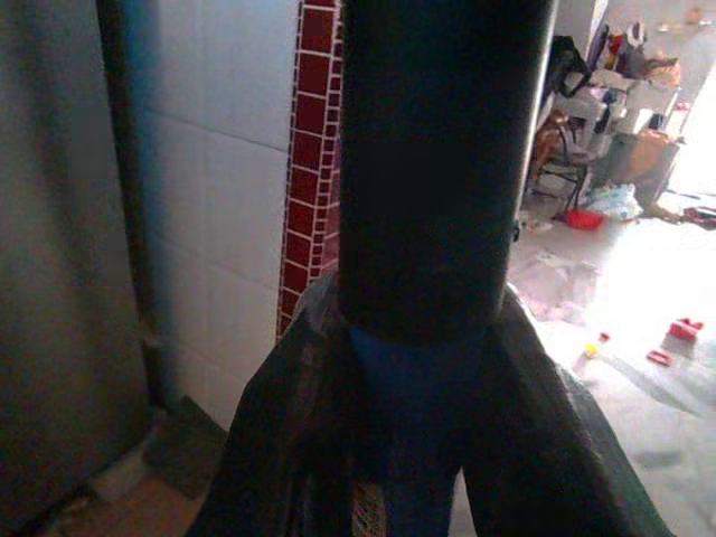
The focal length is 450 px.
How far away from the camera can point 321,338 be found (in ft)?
0.213

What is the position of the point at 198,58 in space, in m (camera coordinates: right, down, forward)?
(-0.244, -0.314, 0.692)

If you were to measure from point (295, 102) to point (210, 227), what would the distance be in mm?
300

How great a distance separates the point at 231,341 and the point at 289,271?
0.778 feet

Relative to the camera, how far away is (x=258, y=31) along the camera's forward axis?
62.5 cm

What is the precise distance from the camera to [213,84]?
2.279 feet

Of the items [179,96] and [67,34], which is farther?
[179,96]

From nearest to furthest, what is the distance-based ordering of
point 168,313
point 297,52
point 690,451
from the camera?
point 297,52 → point 168,313 → point 690,451

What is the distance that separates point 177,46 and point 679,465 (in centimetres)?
143.6

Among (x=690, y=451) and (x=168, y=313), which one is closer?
(x=168, y=313)

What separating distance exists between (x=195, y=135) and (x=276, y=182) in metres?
0.178

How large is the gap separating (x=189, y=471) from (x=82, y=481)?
0.628 feet

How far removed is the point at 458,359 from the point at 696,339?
6.745 ft

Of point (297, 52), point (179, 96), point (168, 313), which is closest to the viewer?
point (297, 52)

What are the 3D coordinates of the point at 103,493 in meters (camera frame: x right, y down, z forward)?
(-0.498, 0.449, 0.887)

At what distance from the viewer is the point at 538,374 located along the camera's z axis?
61mm

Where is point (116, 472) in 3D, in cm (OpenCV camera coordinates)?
(-48.2, 41.5, 90.5)

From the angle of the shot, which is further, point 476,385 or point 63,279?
point 63,279

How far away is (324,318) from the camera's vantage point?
68mm

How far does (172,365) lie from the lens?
38.29 inches

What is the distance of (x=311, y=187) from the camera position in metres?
0.635

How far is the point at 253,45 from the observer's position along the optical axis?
2.087ft

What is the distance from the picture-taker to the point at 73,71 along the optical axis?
620 millimetres
